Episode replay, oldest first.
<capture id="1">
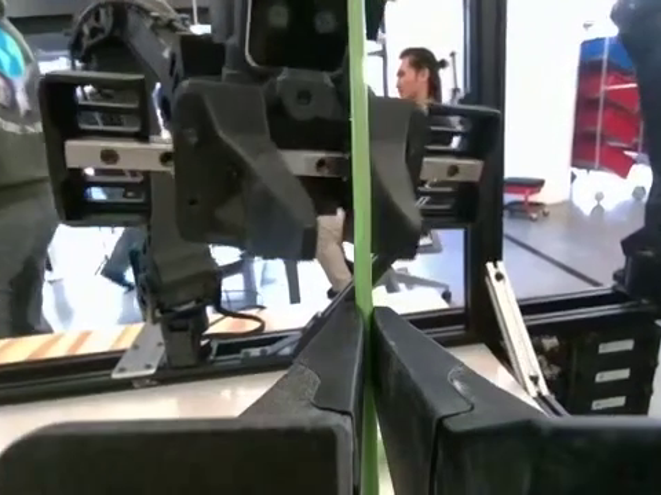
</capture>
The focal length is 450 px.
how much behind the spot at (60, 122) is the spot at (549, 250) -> 3127 mm.
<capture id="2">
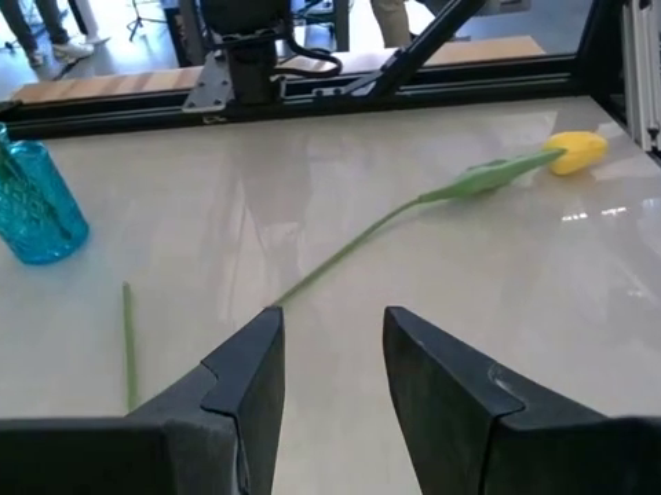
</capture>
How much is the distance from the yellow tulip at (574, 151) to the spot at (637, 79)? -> 125 mm.
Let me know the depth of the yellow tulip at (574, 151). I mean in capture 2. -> 375 mm.
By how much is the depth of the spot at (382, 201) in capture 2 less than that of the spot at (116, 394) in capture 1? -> 119 mm.
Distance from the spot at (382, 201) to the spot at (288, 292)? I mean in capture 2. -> 124 mm.
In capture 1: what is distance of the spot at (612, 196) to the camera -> 4048 mm.
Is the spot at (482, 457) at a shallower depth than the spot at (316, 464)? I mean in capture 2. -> Yes.
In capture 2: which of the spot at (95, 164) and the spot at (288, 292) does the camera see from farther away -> The spot at (95, 164).
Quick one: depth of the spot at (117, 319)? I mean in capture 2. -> 306 mm.
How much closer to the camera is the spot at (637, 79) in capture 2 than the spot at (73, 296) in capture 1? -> 2763 mm.
